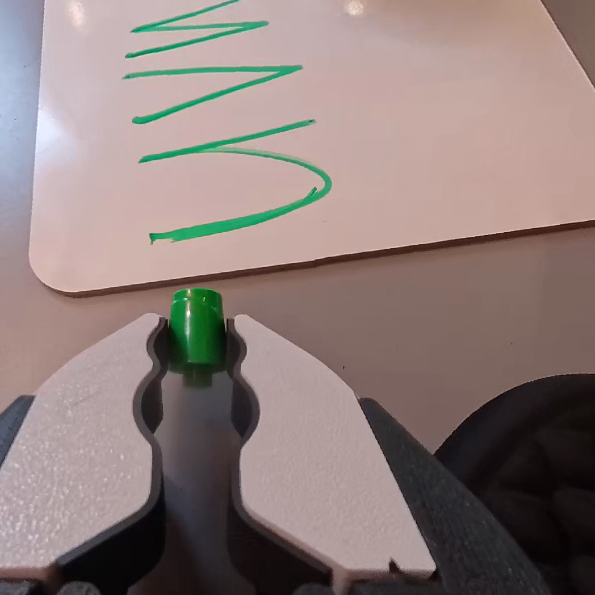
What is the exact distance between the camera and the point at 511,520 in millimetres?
124

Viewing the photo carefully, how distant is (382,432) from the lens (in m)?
0.090

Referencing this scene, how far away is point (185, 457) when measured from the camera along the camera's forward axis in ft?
0.448

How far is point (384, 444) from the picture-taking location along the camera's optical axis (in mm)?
87

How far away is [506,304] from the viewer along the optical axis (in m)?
0.175

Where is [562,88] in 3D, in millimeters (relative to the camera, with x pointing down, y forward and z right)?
(-80, 227, 101)

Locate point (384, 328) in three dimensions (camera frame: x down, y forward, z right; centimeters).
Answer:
(1.3, 16.6, 2.7)

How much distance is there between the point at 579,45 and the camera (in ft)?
0.789

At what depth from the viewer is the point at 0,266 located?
164 millimetres

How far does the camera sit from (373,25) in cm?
24.1

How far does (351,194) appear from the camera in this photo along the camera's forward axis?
7.57 inches
